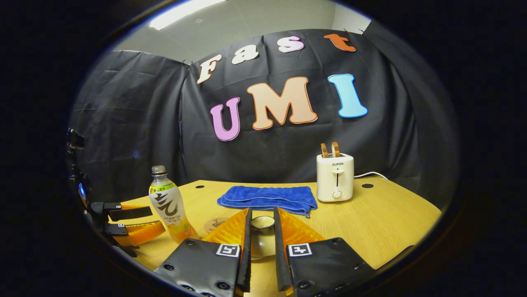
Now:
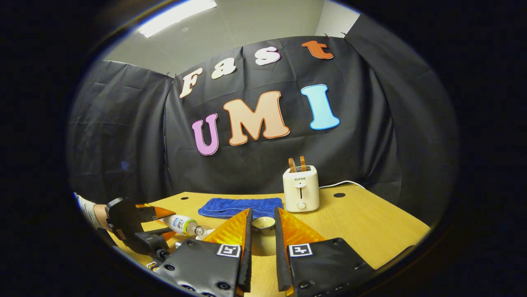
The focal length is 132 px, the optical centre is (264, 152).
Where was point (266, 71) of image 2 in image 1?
[290, 58]
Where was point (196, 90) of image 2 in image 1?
[216, 75]
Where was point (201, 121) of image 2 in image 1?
[220, 105]
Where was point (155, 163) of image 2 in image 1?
[168, 149]
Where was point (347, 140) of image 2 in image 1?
[374, 129]
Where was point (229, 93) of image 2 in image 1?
[252, 77]
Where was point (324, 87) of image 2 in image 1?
[351, 77]
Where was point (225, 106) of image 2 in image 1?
[249, 89]
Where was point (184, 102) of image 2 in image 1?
[202, 87]
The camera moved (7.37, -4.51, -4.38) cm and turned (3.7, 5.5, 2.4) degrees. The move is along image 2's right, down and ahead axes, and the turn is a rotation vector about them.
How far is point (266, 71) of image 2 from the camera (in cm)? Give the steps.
Match in image 1: (290, 58)
Lens distortion: too large to triangulate
Depth ~ 79.8 cm
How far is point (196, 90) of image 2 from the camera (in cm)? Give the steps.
Match in image 1: (216, 75)
Lens distortion: too large to triangulate
Depth ~ 96.1 cm
